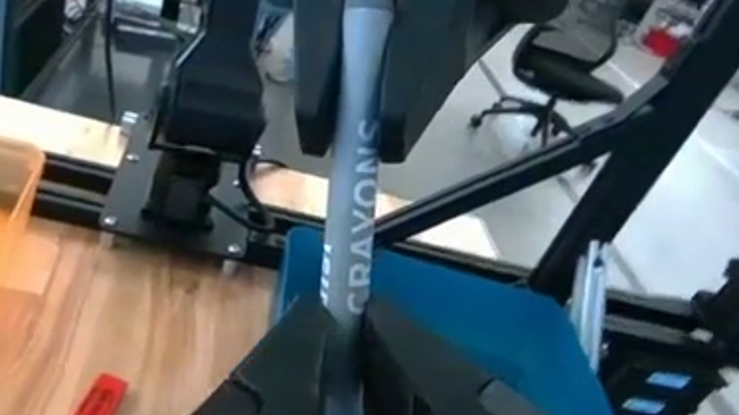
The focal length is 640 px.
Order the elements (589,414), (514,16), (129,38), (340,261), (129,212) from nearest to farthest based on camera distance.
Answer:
(340,261), (514,16), (589,414), (129,212), (129,38)

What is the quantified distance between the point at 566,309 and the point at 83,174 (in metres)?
0.472

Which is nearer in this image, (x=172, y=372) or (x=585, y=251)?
(x=172, y=372)

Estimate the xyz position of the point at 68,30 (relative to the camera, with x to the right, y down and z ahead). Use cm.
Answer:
(-110.8, -65.3, 224.4)

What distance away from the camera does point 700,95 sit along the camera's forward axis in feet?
1.749

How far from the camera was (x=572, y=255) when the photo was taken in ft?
2.042

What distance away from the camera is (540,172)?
1.860 feet

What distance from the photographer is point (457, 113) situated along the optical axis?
355.6 centimetres

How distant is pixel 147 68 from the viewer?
2457mm

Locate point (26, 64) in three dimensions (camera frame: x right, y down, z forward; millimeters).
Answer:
(-1039, -437, 1831)

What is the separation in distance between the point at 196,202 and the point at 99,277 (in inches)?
4.18

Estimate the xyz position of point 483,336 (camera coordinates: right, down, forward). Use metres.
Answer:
(0.101, 0.118, 0.599)

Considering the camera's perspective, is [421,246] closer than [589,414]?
No

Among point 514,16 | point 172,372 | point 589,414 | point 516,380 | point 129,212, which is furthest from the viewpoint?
point 516,380

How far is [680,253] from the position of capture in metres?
2.734

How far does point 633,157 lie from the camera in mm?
567

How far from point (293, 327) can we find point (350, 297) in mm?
14

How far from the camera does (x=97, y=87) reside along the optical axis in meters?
2.147

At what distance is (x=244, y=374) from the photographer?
75 mm

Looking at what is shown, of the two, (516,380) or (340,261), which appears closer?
(340,261)

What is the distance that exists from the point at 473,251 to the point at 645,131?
24.2 centimetres

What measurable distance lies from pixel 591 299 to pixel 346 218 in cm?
54.7

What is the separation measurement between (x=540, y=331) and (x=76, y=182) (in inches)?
17.61
